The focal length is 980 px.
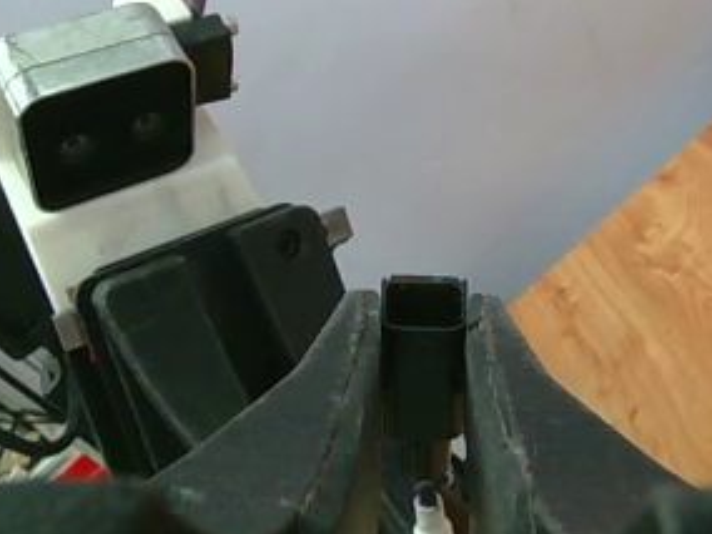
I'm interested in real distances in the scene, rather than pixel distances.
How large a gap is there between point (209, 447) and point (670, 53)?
0.757 m

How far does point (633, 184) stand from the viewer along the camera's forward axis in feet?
2.683

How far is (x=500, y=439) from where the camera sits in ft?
0.302

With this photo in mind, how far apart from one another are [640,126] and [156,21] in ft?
2.088

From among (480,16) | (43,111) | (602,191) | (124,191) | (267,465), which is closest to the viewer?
(267,465)

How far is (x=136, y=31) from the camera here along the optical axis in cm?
22.8

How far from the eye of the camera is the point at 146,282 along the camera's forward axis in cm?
22.8

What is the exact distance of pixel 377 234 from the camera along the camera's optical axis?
0.825 meters

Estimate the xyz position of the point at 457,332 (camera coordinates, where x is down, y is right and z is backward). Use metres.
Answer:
(0.009, 0.014, -0.134)

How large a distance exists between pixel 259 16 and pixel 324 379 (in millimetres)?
674

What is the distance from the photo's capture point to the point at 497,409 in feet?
0.325

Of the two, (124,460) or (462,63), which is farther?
(462,63)

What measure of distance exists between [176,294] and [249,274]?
0.018 metres

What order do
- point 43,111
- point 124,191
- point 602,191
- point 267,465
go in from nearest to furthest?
1. point 267,465
2. point 43,111
3. point 124,191
4. point 602,191

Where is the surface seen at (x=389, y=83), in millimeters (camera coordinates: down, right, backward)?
(-147, 28, -773)

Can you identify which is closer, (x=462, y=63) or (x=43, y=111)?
(x=43, y=111)

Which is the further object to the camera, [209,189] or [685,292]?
[685,292]

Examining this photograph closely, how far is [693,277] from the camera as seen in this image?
2.047 ft

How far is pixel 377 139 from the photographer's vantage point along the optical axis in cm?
79.1

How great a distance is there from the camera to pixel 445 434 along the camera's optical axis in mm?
142

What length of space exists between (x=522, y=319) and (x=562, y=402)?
2.188ft

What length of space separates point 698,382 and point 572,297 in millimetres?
180

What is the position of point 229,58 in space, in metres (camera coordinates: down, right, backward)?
(-0.052, -0.031, -0.244)
